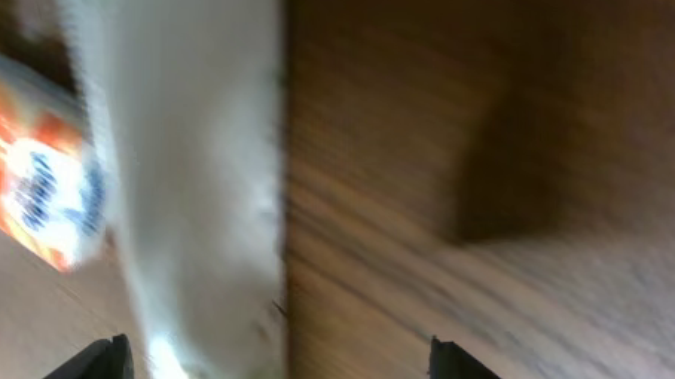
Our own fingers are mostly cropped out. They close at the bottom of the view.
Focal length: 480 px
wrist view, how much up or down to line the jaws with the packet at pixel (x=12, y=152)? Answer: Up: 0.8 inches
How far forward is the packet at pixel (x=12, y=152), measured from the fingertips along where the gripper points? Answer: 2.8 inches
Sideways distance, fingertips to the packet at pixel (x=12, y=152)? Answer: Left: 3.2 inches
